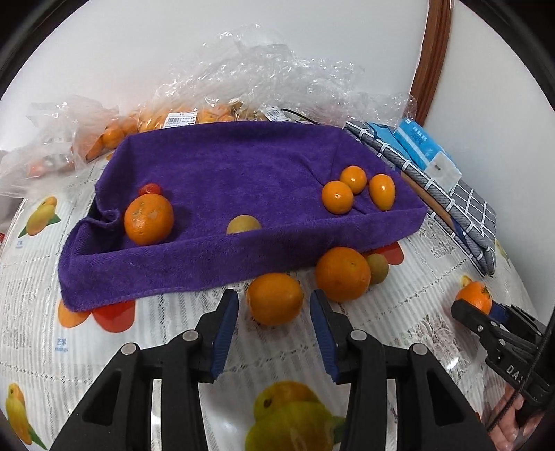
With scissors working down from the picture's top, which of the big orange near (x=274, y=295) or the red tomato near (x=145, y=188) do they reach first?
the red tomato
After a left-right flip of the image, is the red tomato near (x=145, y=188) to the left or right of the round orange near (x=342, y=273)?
right
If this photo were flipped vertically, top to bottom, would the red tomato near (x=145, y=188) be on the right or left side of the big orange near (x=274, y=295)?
left
